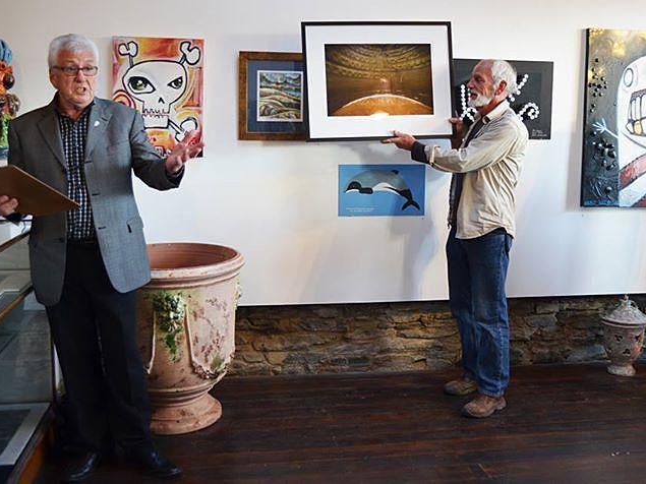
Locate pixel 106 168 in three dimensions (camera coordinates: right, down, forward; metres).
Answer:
(-0.76, -0.26, 2.25)

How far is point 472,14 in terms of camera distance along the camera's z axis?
333 cm

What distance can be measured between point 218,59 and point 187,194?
68cm

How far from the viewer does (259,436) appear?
280 centimetres

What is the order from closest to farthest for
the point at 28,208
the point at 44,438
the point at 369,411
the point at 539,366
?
the point at 28,208 < the point at 44,438 < the point at 369,411 < the point at 539,366

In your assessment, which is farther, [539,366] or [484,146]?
[539,366]

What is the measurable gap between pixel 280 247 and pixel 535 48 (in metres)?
1.69

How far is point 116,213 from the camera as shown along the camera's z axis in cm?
228

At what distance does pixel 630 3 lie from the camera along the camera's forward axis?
3480 millimetres

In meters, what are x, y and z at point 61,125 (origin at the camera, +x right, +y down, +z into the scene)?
(-0.91, -0.41, 2.24)

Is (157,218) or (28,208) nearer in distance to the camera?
(28,208)

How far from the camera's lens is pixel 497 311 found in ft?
9.83

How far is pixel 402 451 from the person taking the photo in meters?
2.68

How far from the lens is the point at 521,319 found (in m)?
3.71

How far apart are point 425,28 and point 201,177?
132 cm

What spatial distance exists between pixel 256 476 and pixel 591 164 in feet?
7.84

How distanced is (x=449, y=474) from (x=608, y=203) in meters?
1.88

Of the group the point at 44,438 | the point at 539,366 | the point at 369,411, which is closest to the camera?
the point at 44,438

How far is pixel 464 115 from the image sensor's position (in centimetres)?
331

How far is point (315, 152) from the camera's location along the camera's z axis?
10.8 feet

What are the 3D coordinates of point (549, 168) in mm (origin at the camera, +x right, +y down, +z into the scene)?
(1224, -398, 3521)

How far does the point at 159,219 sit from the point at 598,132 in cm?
236

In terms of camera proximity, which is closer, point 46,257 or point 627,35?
point 46,257
